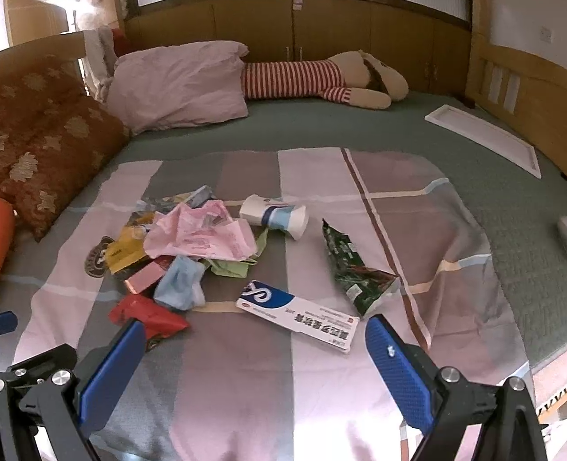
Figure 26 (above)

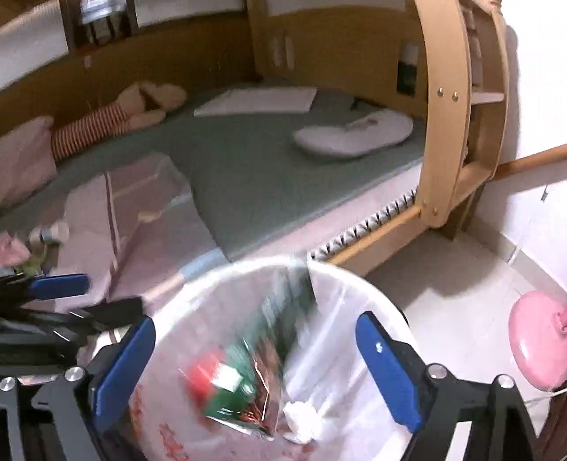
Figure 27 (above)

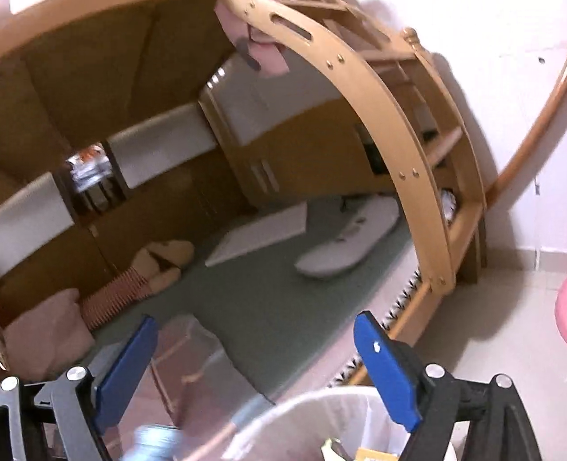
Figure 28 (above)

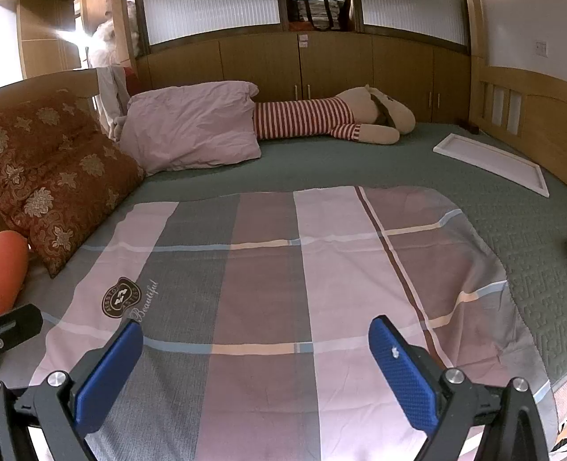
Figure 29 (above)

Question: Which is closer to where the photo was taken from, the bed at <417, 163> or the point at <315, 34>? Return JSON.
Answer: {"value": "bed at <417, 163>"}

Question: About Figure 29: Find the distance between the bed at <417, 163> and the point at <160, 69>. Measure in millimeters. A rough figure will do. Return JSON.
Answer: {"value_mm": 1252}

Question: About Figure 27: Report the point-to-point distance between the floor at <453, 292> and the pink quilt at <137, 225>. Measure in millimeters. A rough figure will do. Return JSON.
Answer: {"value_mm": 932}

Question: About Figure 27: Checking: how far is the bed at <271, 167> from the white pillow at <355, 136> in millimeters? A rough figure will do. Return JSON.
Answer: {"value_mm": 236}

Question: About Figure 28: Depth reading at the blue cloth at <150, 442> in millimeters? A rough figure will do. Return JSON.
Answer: {"value_mm": 159}

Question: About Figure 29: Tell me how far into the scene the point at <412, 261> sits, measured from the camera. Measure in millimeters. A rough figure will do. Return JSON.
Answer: {"value_mm": 412}

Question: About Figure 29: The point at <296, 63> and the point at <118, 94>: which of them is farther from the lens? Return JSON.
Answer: {"value": "point at <296, 63>"}

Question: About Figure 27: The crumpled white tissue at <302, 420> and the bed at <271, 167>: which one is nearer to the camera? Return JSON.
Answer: {"value": "crumpled white tissue"}

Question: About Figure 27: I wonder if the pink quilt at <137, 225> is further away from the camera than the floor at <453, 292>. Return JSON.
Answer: {"value": false}

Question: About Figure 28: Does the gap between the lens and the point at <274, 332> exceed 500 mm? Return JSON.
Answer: {"value": true}

